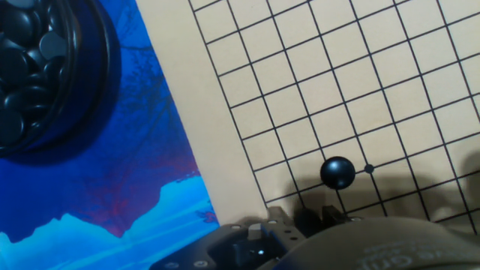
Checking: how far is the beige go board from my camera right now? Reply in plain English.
Maybe 21.6 centimetres.
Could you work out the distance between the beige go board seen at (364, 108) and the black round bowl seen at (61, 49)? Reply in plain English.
Around 18.8 centimetres.
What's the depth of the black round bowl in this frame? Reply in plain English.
Its depth is about 20.1 centimetres.
